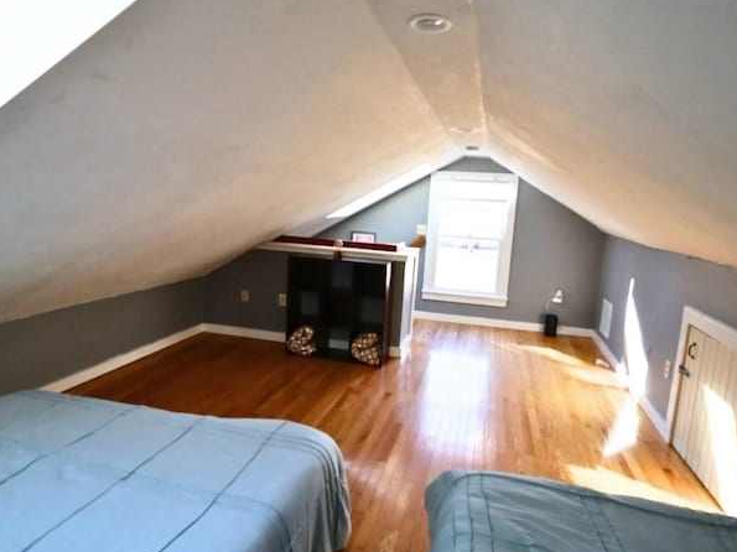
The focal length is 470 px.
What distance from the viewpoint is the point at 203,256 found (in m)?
3.92

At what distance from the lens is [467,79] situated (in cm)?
217

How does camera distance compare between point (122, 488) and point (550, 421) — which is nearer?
point (122, 488)

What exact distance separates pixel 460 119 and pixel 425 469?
7.18 feet

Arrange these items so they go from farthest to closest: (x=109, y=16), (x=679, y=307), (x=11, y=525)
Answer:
(x=679, y=307) > (x=11, y=525) > (x=109, y=16)

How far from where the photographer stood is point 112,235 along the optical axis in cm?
240

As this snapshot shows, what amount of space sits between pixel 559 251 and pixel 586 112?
4.30 meters

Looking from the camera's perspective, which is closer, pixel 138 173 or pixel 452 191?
pixel 138 173

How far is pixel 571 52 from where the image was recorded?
1187 mm

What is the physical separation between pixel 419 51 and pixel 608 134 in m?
0.79

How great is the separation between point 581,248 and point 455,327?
1752 millimetres

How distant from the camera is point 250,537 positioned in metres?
1.32

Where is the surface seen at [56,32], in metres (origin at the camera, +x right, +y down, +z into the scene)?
(-0.72, -0.56, 1.07)

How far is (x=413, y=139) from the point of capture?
3.42 m

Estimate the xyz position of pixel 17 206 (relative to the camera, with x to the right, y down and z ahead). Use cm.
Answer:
(-125, -25, 168)

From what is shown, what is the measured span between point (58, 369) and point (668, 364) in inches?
169

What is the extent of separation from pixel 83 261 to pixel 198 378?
1.48 m

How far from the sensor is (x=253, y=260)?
4729 millimetres

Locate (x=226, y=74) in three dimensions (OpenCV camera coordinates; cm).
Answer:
(-46, -64, 149)

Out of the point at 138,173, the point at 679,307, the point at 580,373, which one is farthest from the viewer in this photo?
the point at 580,373

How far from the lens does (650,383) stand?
3565mm

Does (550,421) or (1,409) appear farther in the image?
(550,421)

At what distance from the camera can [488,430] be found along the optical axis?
3.12 metres
